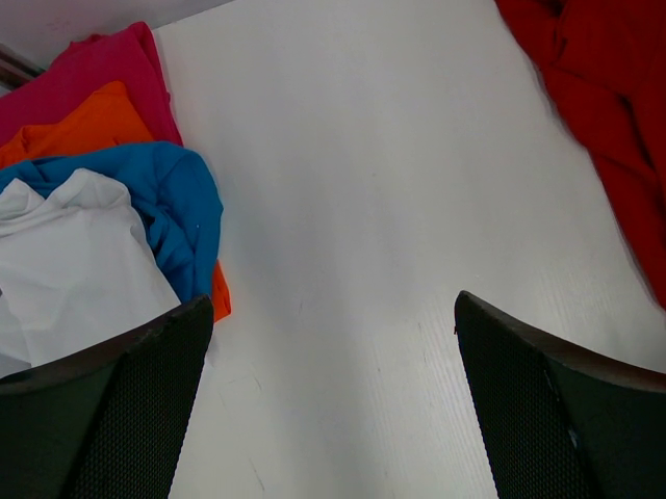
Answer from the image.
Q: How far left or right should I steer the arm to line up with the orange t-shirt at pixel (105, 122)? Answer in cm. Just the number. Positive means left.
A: 22.2
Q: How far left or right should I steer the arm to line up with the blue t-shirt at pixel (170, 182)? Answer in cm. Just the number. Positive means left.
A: 15.5
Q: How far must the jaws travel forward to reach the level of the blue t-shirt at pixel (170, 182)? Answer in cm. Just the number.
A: 21.4
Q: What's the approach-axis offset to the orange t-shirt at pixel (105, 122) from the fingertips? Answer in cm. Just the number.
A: 26.7
